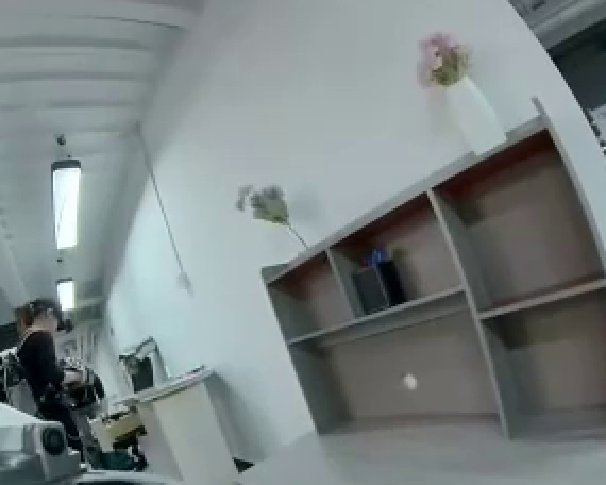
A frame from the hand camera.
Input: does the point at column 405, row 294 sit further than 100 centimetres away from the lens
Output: no
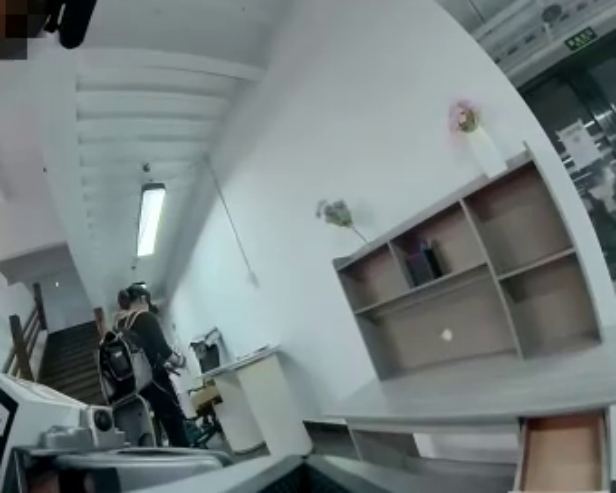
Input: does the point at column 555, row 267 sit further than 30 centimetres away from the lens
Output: yes
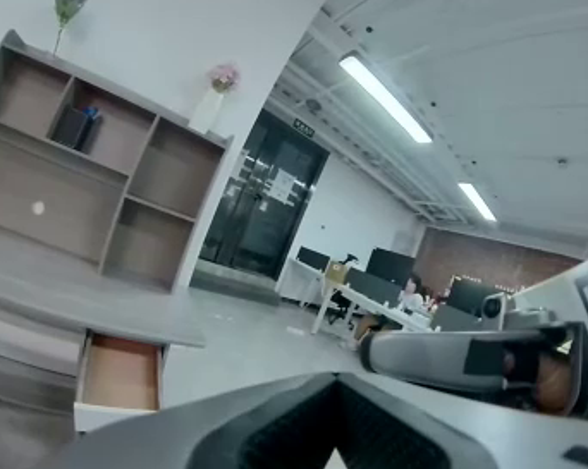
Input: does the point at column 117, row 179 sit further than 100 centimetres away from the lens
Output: no
